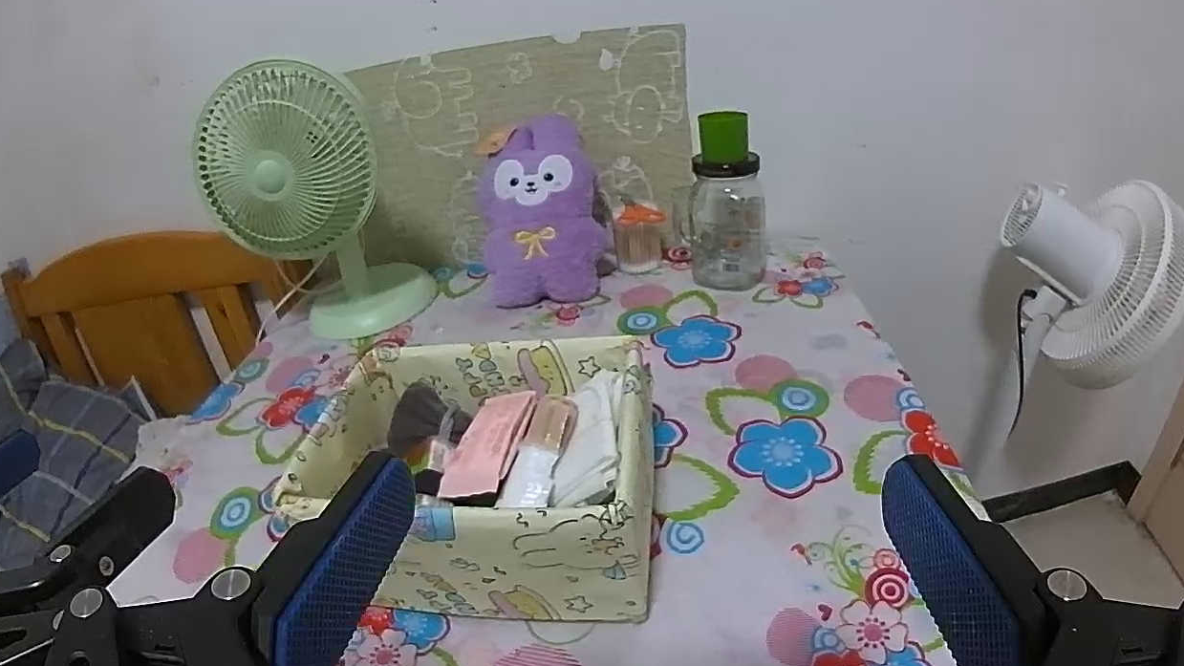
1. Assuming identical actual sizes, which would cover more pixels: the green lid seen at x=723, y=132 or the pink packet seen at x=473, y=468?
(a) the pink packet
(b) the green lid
a
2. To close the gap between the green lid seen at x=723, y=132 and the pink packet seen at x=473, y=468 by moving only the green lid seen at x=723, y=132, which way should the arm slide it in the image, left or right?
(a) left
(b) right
a
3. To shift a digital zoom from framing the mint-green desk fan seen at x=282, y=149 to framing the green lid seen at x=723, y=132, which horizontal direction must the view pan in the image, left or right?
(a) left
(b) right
b
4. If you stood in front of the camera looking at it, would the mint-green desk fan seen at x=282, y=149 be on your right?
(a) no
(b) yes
b
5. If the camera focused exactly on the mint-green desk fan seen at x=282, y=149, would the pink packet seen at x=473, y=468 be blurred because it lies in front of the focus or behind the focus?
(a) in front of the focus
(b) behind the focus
a
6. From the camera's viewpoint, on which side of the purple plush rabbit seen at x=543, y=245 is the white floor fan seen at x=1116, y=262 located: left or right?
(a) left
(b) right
b
